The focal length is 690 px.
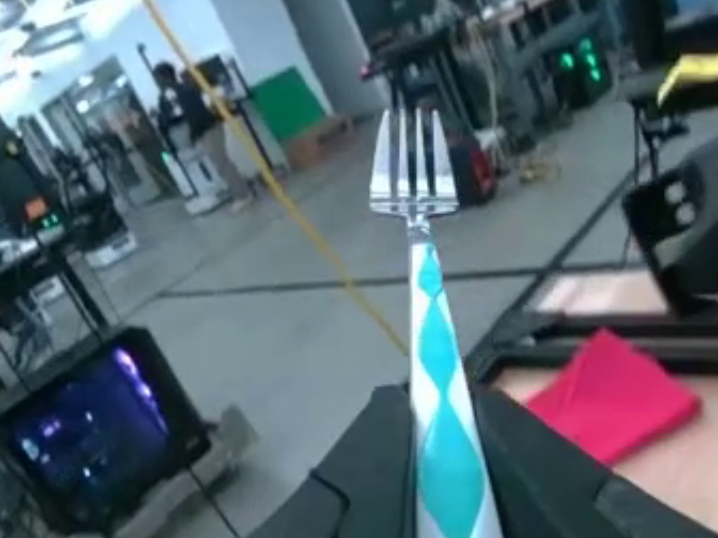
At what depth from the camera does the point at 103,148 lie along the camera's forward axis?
5.934 meters

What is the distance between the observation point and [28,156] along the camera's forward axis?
2939 mm

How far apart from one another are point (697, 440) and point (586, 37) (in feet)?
17.927

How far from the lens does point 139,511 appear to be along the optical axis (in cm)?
233.8

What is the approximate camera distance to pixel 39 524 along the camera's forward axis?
2431 millimetres

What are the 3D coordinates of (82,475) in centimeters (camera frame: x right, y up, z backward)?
(-94.2, -70.4, -234.3)

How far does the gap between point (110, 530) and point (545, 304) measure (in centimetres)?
201.0

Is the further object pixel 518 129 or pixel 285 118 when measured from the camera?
pixel 285 118

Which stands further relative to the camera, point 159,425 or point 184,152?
point 184,152

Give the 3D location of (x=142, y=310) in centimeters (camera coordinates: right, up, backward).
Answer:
(-167.0, -32.7, -537.6)

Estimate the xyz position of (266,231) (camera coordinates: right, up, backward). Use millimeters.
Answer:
(-788, 313, -5966)

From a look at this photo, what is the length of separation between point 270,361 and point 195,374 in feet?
1.727

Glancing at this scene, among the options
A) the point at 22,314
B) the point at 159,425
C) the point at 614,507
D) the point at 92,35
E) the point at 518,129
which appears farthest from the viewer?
the point at 92,35

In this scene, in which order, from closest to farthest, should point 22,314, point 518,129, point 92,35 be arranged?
point 22,314, point 518,129, point 92,35

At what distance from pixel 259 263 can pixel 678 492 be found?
4854 mm

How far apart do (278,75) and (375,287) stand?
3389 millimetres

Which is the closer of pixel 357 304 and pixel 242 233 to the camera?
pixel 357 304

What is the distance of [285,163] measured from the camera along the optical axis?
6.723m

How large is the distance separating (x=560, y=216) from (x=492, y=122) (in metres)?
1.542

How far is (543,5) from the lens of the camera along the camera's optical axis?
5.301 meters

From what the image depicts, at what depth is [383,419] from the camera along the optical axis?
0.090m

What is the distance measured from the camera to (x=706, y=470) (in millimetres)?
478

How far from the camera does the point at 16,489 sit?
2522 millimetres
